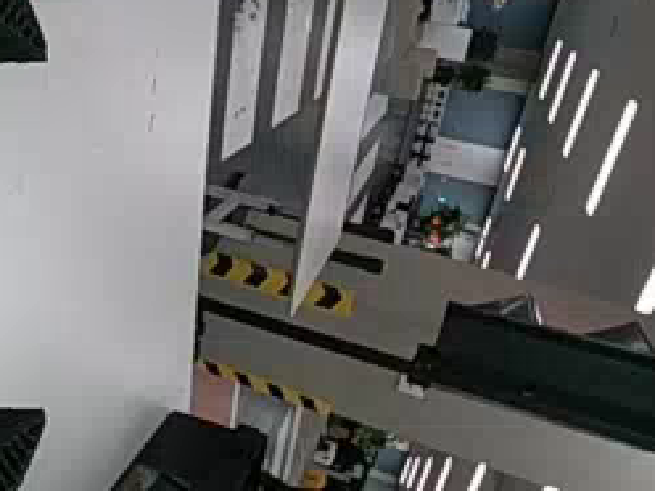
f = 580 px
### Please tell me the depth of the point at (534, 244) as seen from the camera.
Approx. 8.49 m

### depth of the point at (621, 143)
Approx. 6.10 m

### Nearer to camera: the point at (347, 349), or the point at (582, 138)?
The point at (347, 349)

